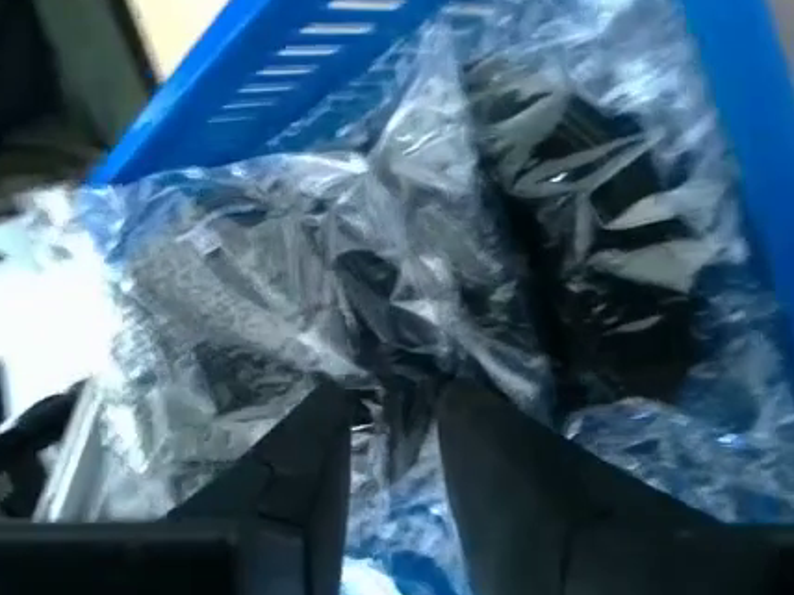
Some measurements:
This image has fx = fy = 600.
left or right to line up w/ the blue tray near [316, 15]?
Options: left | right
left
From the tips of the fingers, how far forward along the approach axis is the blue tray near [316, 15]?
0.009 m
